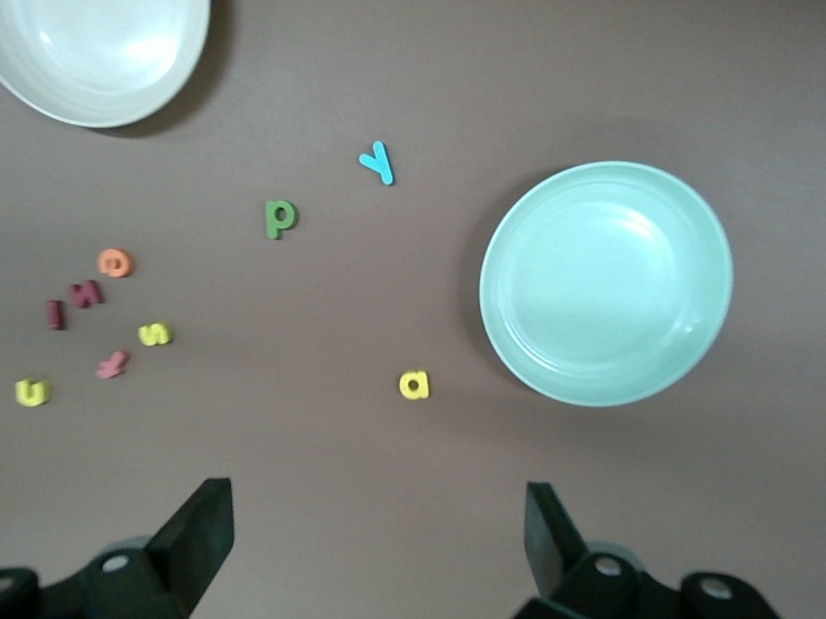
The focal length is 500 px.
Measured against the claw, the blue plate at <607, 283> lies right.
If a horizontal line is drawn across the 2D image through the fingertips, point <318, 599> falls below it.
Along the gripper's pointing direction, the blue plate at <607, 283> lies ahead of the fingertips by 261 mm.
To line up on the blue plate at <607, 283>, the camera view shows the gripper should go up.
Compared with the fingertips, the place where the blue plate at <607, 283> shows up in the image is higher.
